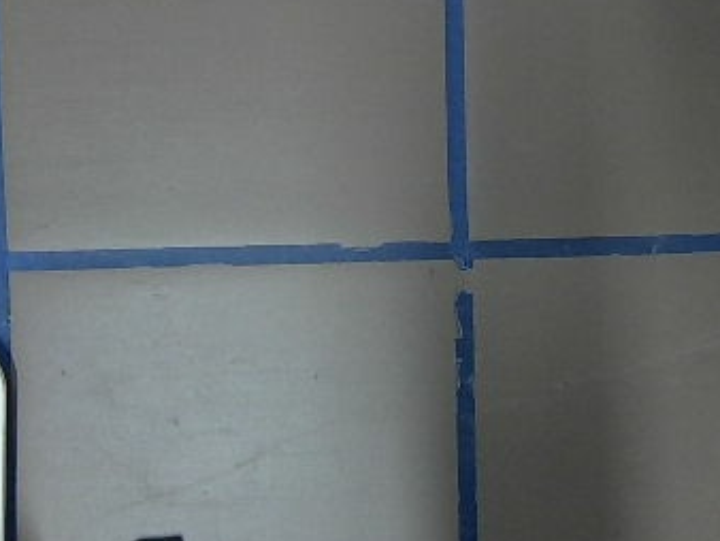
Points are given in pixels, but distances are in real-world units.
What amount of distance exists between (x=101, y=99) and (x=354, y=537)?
0.27m

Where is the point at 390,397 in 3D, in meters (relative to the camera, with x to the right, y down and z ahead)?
(0.016, 0.067, 0.527)

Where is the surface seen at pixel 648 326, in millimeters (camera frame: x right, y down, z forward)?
(154, 30, 523)

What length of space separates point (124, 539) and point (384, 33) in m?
0.30

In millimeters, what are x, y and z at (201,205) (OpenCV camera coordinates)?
(-82, -34, 517)

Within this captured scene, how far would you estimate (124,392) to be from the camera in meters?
0.53

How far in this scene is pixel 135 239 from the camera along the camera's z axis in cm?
51.9

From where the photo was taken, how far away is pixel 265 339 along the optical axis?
524 millimetres

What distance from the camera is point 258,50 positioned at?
0.51 meters

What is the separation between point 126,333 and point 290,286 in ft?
0.29

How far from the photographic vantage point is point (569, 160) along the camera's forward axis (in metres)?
0.52

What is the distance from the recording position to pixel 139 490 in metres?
0.53

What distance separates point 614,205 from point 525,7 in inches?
4.52

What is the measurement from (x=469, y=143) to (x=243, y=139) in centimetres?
11.8

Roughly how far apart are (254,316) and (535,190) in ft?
0.53

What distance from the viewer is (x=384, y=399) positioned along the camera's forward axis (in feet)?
1.73

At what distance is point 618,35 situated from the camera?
50.8cm

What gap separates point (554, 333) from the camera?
0.52 m
